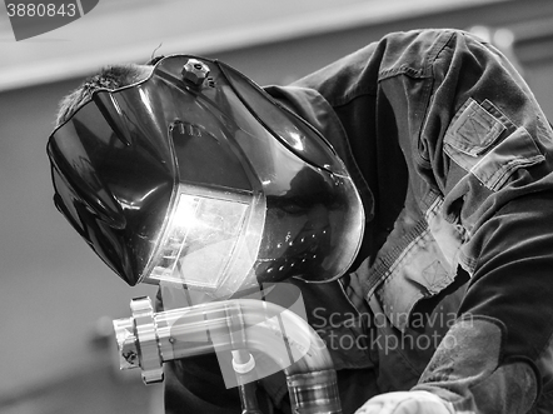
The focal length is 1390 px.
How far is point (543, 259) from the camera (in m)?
1.374
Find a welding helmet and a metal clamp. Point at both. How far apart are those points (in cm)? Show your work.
Welding helmet: pixel (203, 183), depth ≈ 148.8 cm
Metal clamp: pixel (147, 340), depth ≈ 142.9 cm
Gap in the image plane ≈ 17.6 cm
Depth gap = 148.8 - 142.9 = 5.9 cm
Straight-line distance = √(gap in the image plane² + depth gap²) = √(17.6² + 5.9²) = 18.6 cm
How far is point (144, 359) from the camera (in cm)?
143.5
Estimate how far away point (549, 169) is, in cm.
144.4
